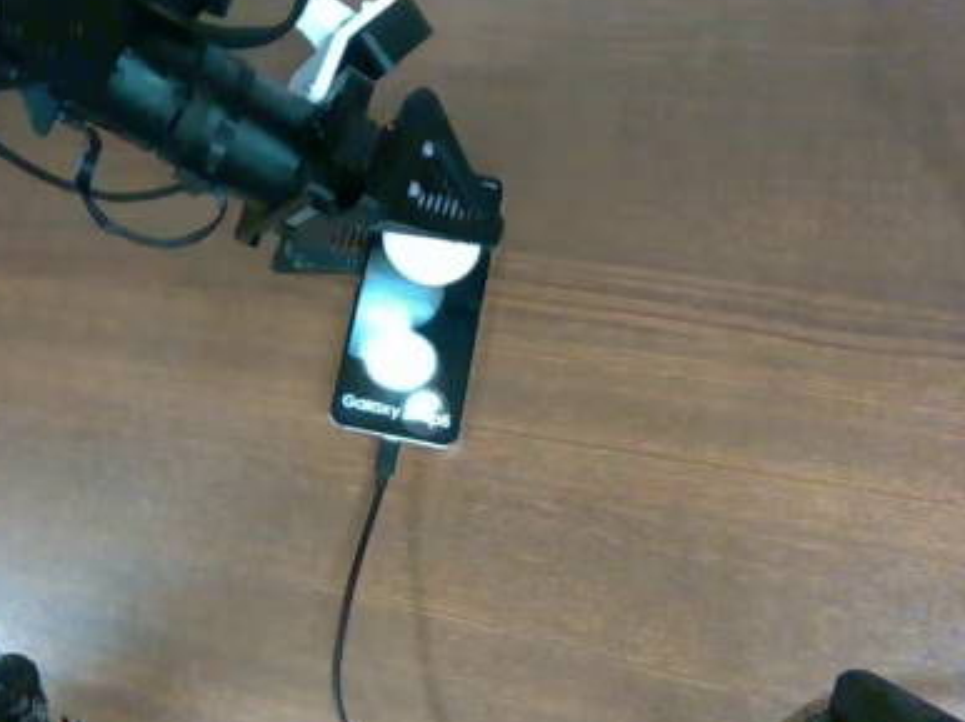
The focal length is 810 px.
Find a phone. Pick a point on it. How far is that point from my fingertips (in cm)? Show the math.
Where the fingertips would meet: pixel (438, 705), depth ~ 9.5 cm
Phone: pixel (401, 395), depth ~ 46.4 cm
Ahead = object depth - fingertip depth = 46.4 - 9.5 = 36.9 cm
Right of the fingertips ~ -2.2 cm
Down from the fingertips ~ -4.1 cm
Straight-line distance = sqrt(ahead**2 + right**2 + down**2) = sqrt(36.9**2 + (-2.2)**2 + (-4.1)**2) = 37.2 cm
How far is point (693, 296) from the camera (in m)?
0.44
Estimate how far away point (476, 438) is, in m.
0.45
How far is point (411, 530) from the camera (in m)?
0.44
